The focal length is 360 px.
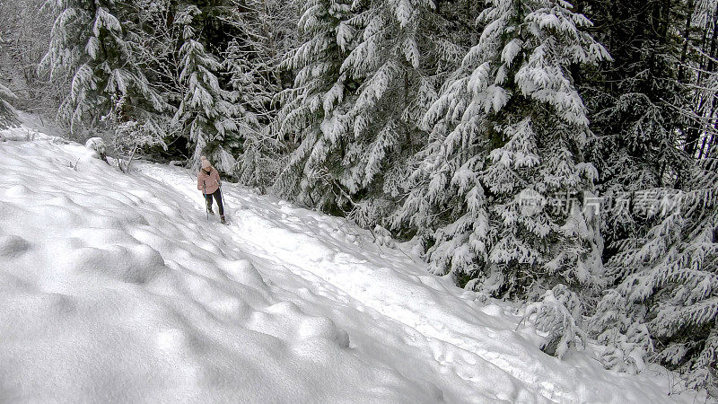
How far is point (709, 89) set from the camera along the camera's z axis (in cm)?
670

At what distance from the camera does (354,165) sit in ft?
39.5

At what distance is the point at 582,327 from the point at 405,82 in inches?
329

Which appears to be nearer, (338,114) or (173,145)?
(338,114)

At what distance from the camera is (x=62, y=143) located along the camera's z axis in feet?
40.7

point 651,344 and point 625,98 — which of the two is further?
point 625,98

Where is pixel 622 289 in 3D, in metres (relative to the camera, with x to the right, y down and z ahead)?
(5.98, 1.99, 8.06)

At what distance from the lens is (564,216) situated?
7812mm

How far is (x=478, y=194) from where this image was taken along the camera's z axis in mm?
8047

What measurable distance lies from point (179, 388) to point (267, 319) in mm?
1468

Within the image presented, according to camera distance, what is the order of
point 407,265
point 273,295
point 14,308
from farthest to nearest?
1. point 407,265
2. point 273,295
3. point 14,308

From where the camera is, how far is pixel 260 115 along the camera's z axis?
16422 millimetres

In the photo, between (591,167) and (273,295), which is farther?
(591,167)

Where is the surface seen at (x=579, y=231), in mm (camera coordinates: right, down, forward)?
(4645, 615, 7488)

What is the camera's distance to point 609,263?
359 inches

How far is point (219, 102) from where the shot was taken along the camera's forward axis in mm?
15414

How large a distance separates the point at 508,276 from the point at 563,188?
229 cm

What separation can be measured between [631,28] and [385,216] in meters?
8.97

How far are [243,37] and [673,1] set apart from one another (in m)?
17.4

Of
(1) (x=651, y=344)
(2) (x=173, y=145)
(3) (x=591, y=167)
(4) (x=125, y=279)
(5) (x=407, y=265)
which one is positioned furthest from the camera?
(2) (x=173, y=145)

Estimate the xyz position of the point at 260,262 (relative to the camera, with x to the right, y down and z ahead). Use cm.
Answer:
(-205, 126, 741)

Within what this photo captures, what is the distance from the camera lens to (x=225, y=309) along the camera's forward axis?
158 inches

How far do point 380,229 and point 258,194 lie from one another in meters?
5.77
